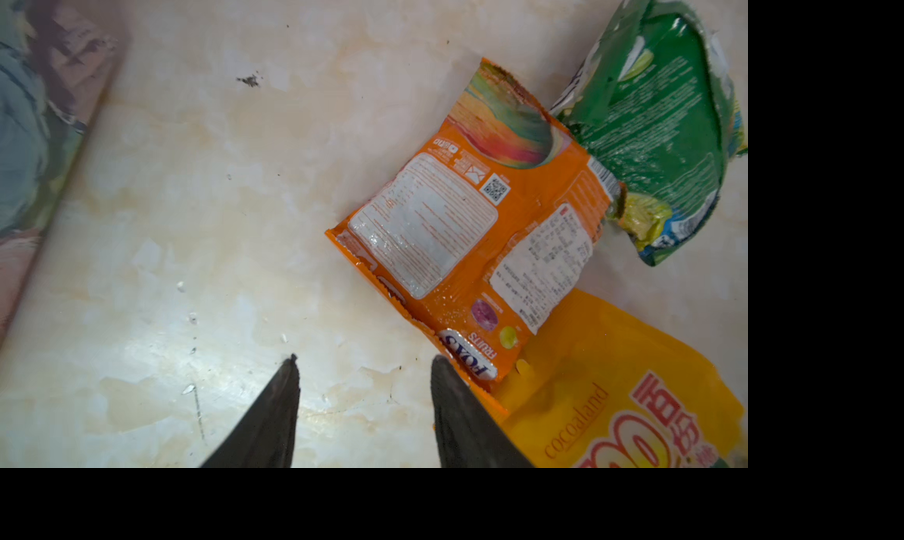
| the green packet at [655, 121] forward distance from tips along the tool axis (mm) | 94 |
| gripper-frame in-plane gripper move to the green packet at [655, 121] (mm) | 170 to the right / 68 up |
